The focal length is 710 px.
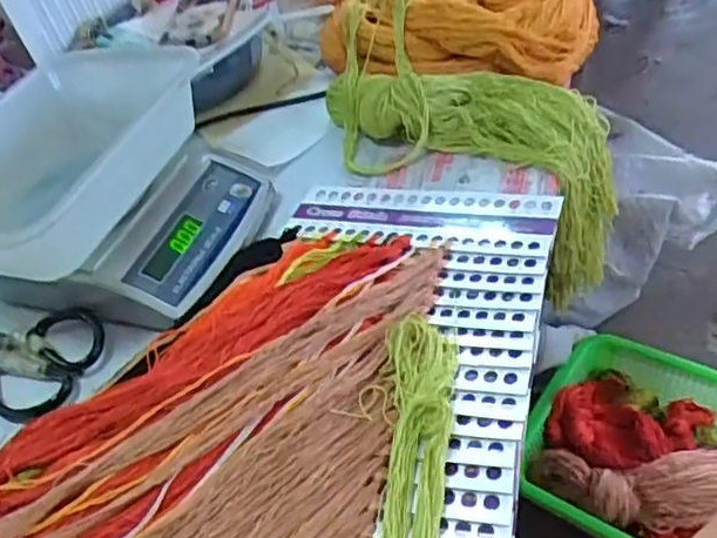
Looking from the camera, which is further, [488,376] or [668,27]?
[668,27]

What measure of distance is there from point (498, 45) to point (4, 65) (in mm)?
719

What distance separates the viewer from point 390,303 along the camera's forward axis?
551 mm

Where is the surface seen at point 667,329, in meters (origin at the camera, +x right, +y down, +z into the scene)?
(0.565, 0.111, 1.328)

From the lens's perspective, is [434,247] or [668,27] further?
[668,27]

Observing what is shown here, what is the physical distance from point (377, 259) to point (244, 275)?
0.113 m

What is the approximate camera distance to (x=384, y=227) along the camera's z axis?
2.088 ft

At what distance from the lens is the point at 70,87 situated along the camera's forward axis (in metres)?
0.719

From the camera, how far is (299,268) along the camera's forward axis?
0.605 meters

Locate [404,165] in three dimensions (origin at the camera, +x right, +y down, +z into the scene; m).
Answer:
(0.045, -0.102, 0.706)

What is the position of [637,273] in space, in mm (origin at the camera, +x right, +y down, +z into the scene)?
(425, 7, 1106)

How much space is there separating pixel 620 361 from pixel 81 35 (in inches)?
35.16

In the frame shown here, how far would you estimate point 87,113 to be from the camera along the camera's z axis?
28.79 inches

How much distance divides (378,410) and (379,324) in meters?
0.070

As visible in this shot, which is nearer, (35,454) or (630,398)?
(35,454)

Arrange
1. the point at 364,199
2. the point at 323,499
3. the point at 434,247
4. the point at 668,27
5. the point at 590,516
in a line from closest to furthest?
the point at 323,499 < the point at 434,247 < the point at 364,199 < the point at 590,516 < the point at 668,27

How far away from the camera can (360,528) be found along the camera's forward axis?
0.431 m

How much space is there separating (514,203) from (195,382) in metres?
0.313

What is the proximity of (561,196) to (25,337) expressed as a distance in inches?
19.13

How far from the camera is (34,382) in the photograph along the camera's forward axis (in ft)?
1.943

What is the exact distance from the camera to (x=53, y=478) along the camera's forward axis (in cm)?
46.6

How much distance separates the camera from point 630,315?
4.282ft

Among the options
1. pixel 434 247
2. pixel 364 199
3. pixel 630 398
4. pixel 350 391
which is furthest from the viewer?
pixel 630 398
